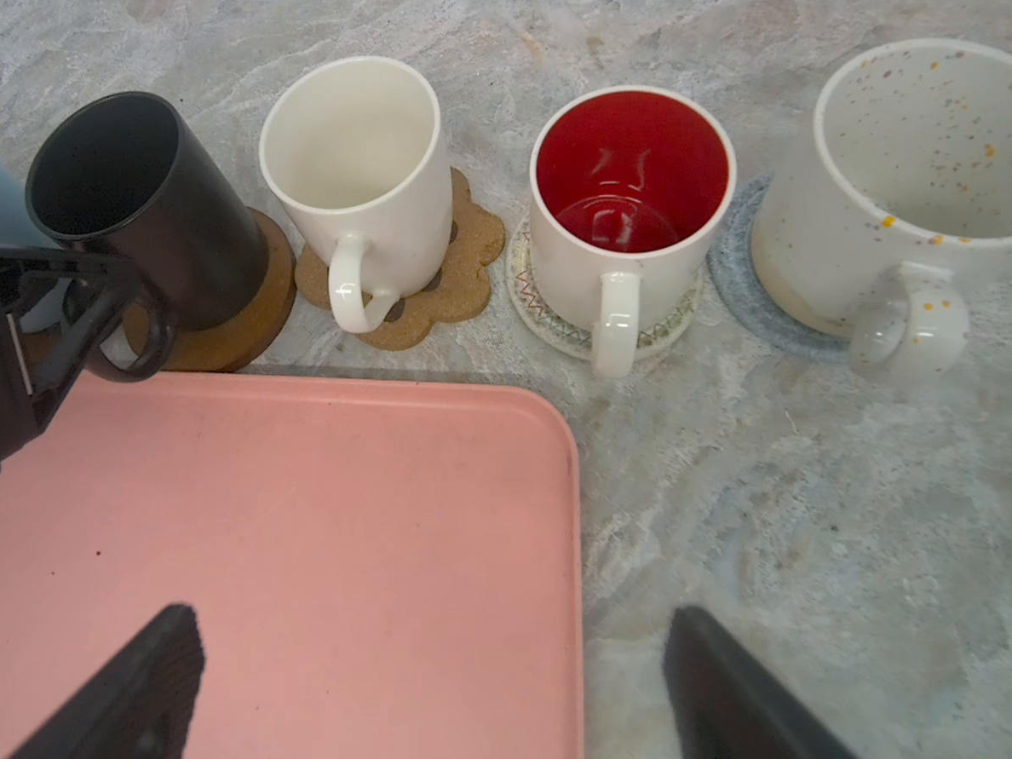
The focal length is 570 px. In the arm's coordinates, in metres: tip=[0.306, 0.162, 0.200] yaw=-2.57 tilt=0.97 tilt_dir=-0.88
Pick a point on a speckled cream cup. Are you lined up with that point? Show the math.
Speckled cream cup: at (940, 180)
Spot straight below the gripper: (498, 638)
Gap right in the picture ≈ 0.214 m
Gap up in the picture ≈ 0.169 m
Picture right, in the arm's axes = (cos(yaw), sin(yaw)) = (cos(-2.57), sin(-2.57)) = (-0.841, -0.541)
Picture up, in the arm's axes = (-sin(yaw), cos(yaw)) = (0.541, -0.841)
Move = gap right × picture right + gap up × picture up = 0.214 × (-0.841, -0.541) + 0.169 × (0.541, -0.841) = (-0.089, -0.258) m
Goal = tip + move = (0.306, 0.162) + (-0.089, -0.258) = (0.217, -0.096) m
Length of the move = √((-0.089)² + (-0.258)²) = 0.273 m
Lined up (within 0.02 m)? 0.273 ≥ 0.02, so no
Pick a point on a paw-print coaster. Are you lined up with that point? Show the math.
Paw-print coaster: at (459, 295)
Spot straight below the gripper: (498, 638)
Gap right in the picture ≈ -0.011 m
Gap up in the picture ≈ 0.160 m
Picture right, in the arm's axes = (cos(yaw), sin(yaw)) = (cos(-2.57), sin(-2.57)) = (-0.841, -0.541)
Picture up, in the arm's axes = (-sin(yaw), cos(yaw)) = (0.541, -0.841)
Move = gap right × picture right + gap up × picture up = -0.011 × (-0.841, -0.541) + 0.160 × (0.541, -0.841) = (0.096, -0.129) m
Goal = tip + move = (0.306, 0.162) + (0.096, -0.129) = (0.402, 0.033) m
Length of the move = √(0.096² + (-0.129)²) = 0.161 m
Lined up (within 0.02 m)? 0.161 ≥ 0.02, so no
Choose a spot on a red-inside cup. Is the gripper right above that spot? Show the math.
Red-inside cup: at (631, 198)
Spot straight below the gripper: (498, 638)
Gap right in the picture ≈ 0.083 m
Gap up in the picture ≈ 0.186 m
Picture right, in the arm's axes = (cos(yaw), sin(yaw)) = (cos(-2.57), sin(-2.57)) = (-0.841, -0.541)
Picture up, in the arm's axes = (-sin(yaw), cos(yaw)) = (0.541, -0.841)
Move = gap right × picture right + gap up × picture up = 0.083 × (-0.841, -0.541) + 0.186 × (0.541, -0.841) = (0.031, -0.201) m
Goal = tip + move = (0.306, 0.162) + (0.031, -0.201) = (0.337, -0.039) m
Length of the move = √(0.031² + (-0.201)²) = 0.203 m
Lined up (within 0.02 m)? 0.203 ≥ 0.02, so no
